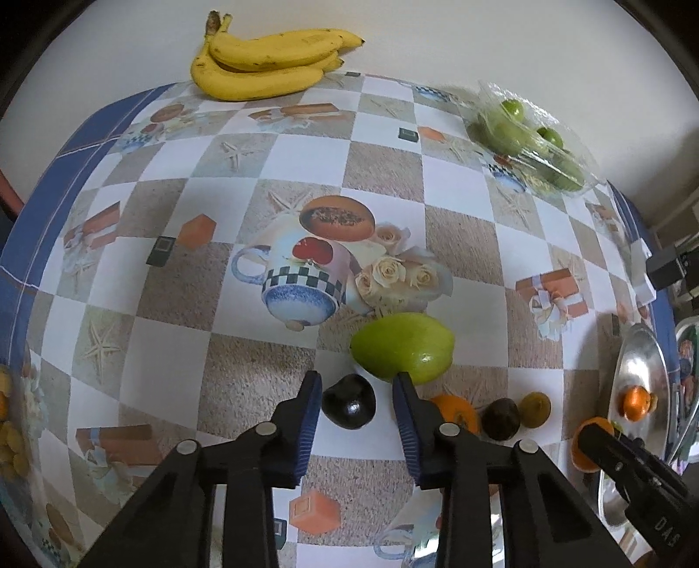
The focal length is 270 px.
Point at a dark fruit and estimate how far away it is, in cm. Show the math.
Pixel: (350, 402)
Opposite edges: (328, 419), (372, 388)
Apparent size = √((372 - 328)² + (419 - 388)²) = 54 px
True size ≈ 2.7 cm
Distance from the camera = focal length × true size / apparent size = 270 × 2.7 / 54 = 13.5 cm
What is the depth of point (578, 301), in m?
0.191
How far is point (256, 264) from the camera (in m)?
0.161
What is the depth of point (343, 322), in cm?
15.8
